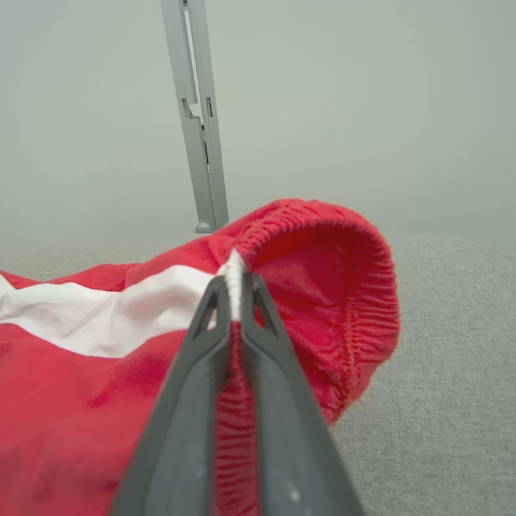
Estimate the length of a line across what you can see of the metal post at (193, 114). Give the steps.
Physical size: about 7.5 cm
Opposite edges: (180, 117), (216, 111)
Size in the image = sqrt((216 - 180)^2 + (117 - 111)^2) = 36 px
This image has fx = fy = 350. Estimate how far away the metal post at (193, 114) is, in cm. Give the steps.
Distance from the camera = focal length * physical size / size in the image = 350 * 7.5 / 36 = 72.9 cm
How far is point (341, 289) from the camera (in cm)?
12.6
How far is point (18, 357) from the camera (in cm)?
18.9
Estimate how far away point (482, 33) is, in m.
0.52
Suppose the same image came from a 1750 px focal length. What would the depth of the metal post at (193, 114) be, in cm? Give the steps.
Distance from the camera = focal length * physical size / size in the image = 1750 * 7.5 / 36 = 364.6 cm
